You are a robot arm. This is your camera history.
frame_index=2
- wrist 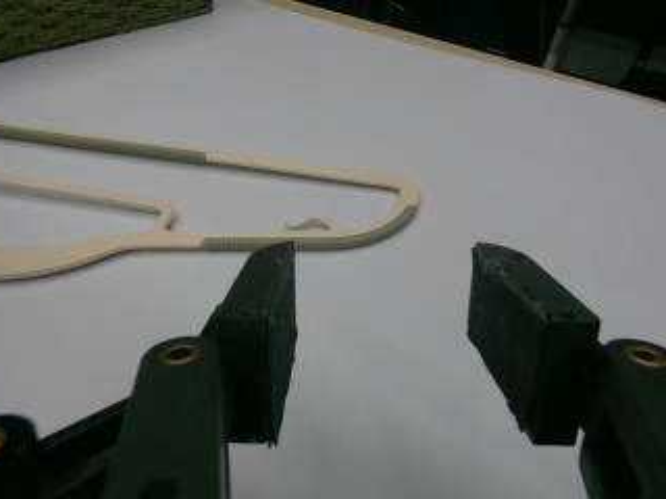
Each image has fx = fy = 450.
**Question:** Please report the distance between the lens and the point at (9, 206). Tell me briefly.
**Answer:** About 25.1cm.

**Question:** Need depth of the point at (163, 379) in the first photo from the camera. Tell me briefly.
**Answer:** 6.6cm or so.

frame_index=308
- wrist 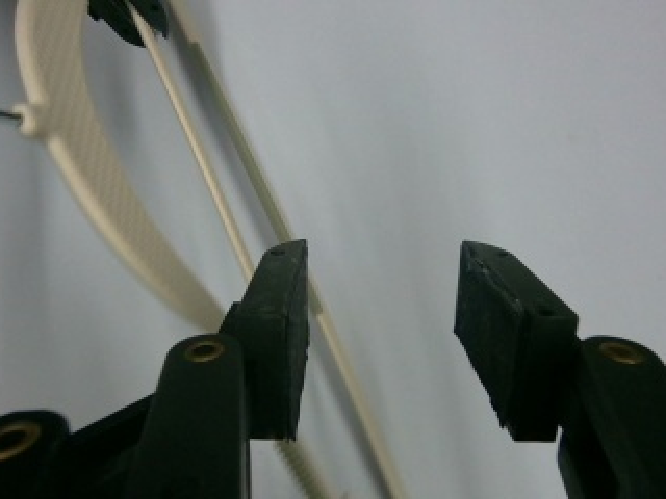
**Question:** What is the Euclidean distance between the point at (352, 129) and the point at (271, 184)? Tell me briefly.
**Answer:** It comes to 5.6cm.

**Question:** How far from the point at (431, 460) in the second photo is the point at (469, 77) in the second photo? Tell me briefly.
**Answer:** About 21.9cm, straight-line.

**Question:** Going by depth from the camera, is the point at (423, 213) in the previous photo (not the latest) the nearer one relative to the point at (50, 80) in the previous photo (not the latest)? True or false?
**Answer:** True

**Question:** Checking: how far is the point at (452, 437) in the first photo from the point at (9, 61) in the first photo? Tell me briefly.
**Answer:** Around 45.8cm, point to point.

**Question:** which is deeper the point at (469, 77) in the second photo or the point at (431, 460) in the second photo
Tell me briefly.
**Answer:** It would be the point at (469, 77) in the second photo.

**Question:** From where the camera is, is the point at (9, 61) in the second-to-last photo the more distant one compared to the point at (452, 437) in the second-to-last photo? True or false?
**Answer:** True

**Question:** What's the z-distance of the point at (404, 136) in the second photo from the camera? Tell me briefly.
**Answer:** Roughly 25.6cm from the viewpoint.

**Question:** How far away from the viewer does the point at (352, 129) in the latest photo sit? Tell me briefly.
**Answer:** About 25.1cm from the camera.

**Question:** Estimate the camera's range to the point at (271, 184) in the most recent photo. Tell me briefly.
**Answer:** Around 23.4cm.

